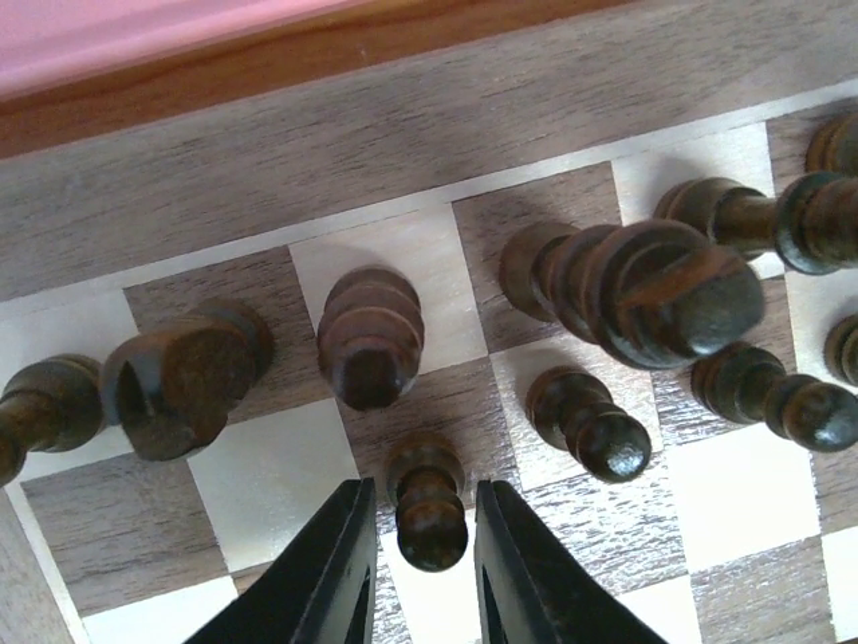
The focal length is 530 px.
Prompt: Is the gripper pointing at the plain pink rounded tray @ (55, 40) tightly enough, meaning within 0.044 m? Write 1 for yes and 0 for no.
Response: 0

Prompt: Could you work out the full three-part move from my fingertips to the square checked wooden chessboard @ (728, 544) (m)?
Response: 0.065 m right, 0.019 m down, 0.010 m forward

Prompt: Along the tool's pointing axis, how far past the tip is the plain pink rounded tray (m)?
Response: 0.044 m

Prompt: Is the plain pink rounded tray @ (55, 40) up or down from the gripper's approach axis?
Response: up

